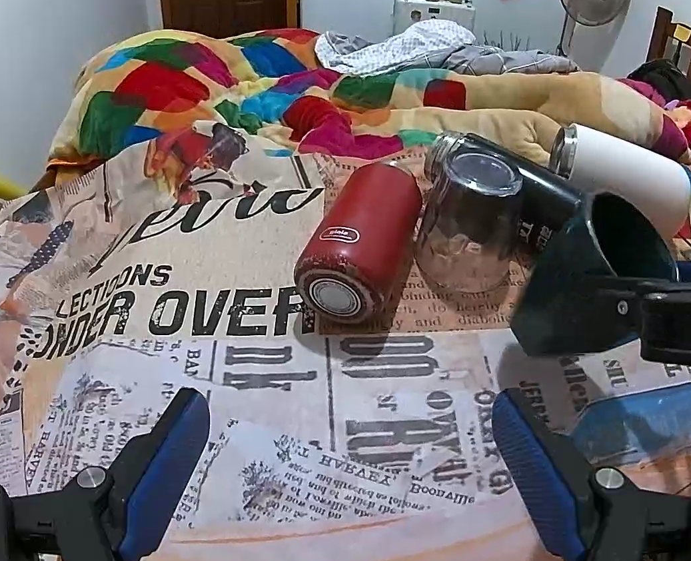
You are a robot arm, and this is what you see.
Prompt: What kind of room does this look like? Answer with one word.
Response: Bedroom

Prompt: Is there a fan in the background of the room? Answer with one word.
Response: Yes

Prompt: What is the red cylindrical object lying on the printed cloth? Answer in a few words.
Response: A red bottle or tumbler

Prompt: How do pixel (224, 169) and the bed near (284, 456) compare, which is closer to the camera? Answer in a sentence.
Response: I'd say the bed near (284, 456).

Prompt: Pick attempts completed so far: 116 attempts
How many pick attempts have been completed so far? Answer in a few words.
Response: 116 attempts

